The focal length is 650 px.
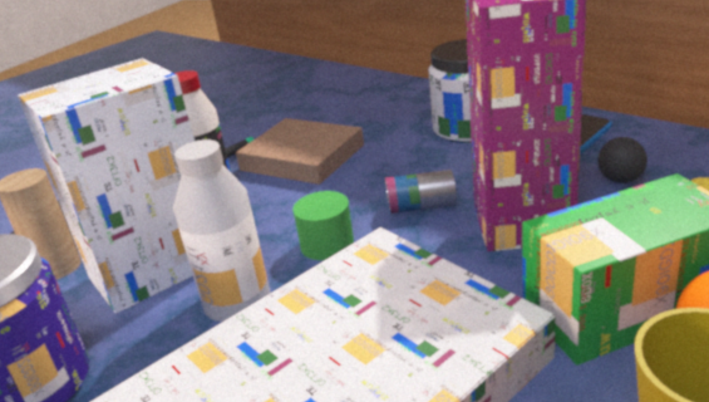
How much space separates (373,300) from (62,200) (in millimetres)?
260

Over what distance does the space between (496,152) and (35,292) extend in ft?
1.06

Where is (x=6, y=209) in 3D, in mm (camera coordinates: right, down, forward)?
(-283, 6, 542)

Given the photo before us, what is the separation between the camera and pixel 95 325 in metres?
0.51

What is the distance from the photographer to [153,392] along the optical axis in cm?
39.4

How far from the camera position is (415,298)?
435 mm

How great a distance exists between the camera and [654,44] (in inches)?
31.76

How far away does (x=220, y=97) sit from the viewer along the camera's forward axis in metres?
0.92

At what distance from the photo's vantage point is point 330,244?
0.54 m

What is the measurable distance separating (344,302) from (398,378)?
0.08m

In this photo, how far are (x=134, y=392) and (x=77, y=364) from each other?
0.07 metres

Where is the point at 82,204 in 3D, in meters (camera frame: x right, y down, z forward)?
(-0.195, 0.002, 0.475)

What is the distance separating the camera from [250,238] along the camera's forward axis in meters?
0.48

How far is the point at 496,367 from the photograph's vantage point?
375 mm

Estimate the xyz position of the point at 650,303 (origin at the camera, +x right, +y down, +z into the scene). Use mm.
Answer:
(188, 65, 409)

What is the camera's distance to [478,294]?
1.411 feet
